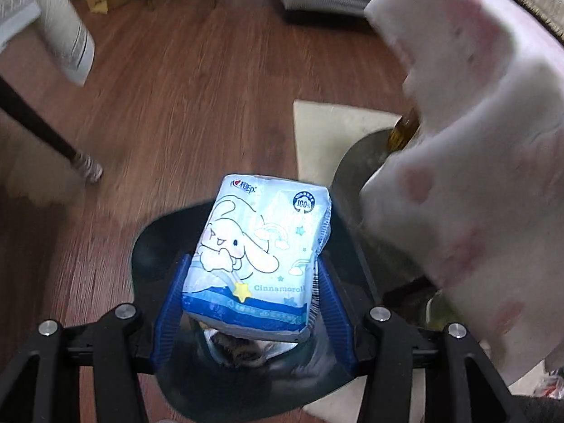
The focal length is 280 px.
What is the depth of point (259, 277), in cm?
10.8
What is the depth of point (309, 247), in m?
0.118
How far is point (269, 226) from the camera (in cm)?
12.4
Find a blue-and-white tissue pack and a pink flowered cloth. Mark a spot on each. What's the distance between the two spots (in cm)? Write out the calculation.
Blue-and-white tissue pack: at (249, 285), depth: about 10.5 cm
Pink flowered cloth: at (451, 199), depth: about 15.0 cm
Offset in the image plane: about 13.7 cm
Depth offset = 15.0 - 10.5 = 4.5 cm
Total distance = sqrt(offset in the image plane^2 + depth offset^2) = sqrt(13.7^2 + 4.5^2) = 14.4 cm
